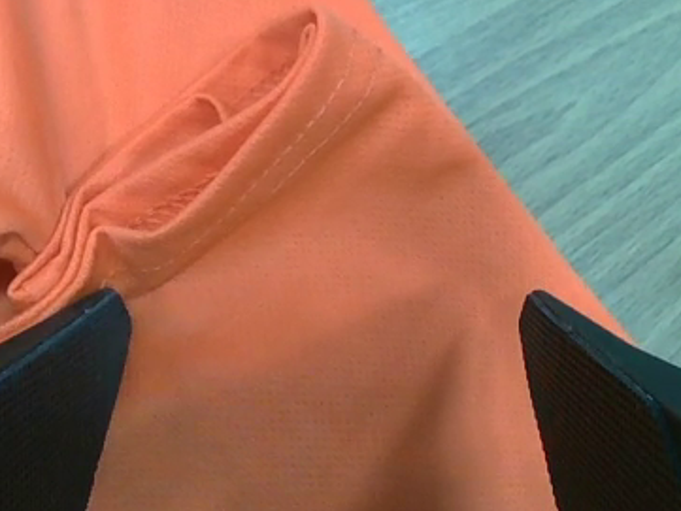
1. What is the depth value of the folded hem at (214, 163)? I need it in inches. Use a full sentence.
The camera sees the folded hem at (214, 163) at a depth of 5.5 inches.
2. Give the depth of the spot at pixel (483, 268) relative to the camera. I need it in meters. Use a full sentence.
Measured from the camera, the spot at pixel (483, 268) is 0.160 meters away.
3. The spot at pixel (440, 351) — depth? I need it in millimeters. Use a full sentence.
The spot at pixel (440, 351) has a depth from the camera of 158 millimeters.
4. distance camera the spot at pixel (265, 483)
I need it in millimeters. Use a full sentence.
From the lens, the spot at pixel (265, 483) is about 147 millimeters away.
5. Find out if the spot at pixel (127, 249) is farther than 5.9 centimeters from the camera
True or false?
true
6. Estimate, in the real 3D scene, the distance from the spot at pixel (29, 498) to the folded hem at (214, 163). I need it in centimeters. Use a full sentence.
Taking depth into account, the spot at pixel (29, 498) and the folded hem at (214, 163) are 6.5 centimeters apart.
